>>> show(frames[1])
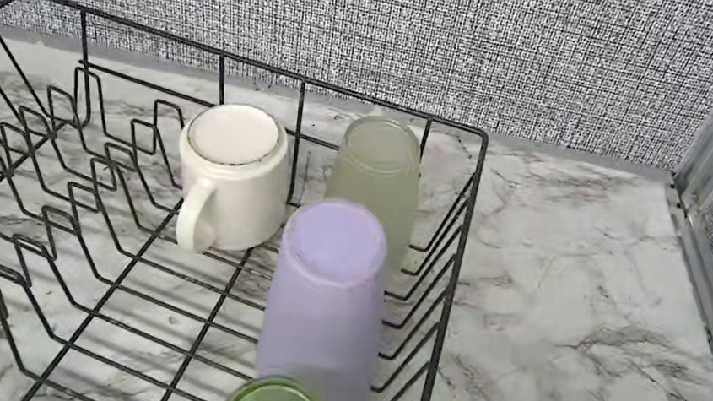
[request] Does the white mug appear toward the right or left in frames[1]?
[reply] left
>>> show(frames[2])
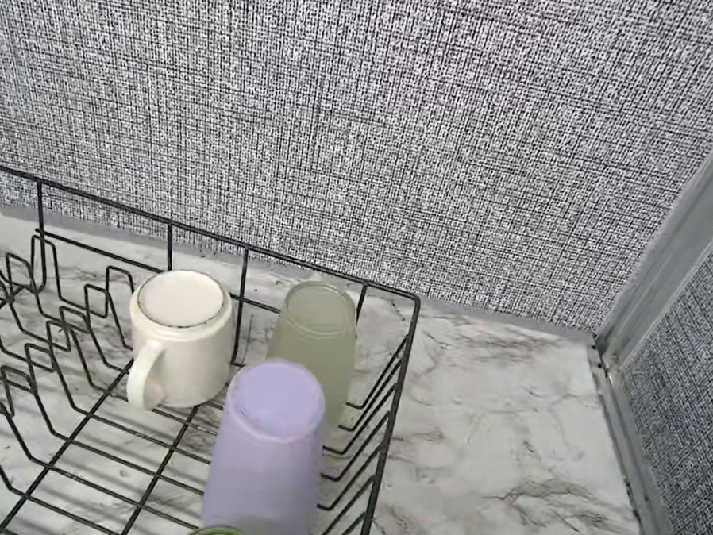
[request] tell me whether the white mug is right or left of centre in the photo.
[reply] left
